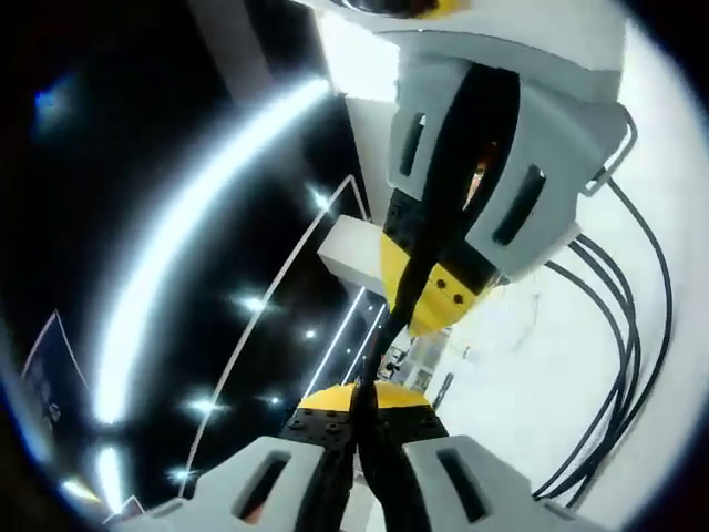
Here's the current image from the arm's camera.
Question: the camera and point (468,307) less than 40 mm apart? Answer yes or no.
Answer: No.

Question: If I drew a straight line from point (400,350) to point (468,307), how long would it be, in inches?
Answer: approx 231.2 in

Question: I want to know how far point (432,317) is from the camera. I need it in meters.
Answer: About 0.098 m from the camera.

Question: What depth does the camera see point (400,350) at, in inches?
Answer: It's about 217.8 in away.

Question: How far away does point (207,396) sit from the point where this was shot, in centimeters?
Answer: I'd say 239.5 cm.

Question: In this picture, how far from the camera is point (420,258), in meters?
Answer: About 0.099 m.

